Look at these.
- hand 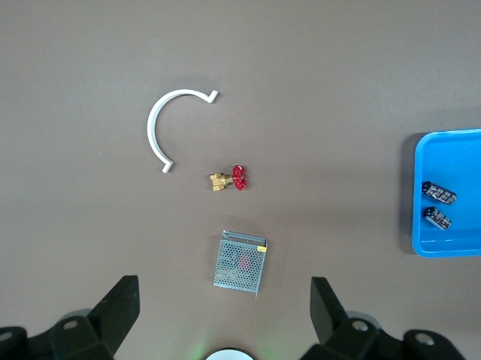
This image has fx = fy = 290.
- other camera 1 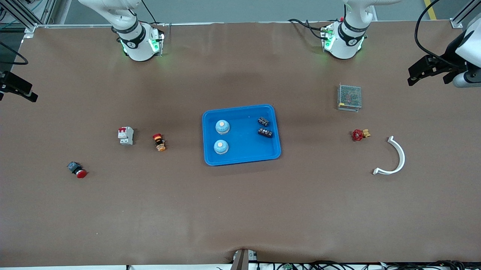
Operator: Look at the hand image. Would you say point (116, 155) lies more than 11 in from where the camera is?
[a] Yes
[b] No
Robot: a
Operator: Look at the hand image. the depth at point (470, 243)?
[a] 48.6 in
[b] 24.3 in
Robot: b
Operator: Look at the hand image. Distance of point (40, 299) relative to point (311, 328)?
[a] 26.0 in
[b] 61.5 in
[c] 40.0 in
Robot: a
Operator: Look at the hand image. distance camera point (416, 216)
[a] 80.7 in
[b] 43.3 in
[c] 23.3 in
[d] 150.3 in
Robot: c
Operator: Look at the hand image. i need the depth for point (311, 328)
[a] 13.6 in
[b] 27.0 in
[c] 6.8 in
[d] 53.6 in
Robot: b
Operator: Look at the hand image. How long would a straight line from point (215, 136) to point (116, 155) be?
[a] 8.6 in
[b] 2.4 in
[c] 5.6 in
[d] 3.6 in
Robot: a
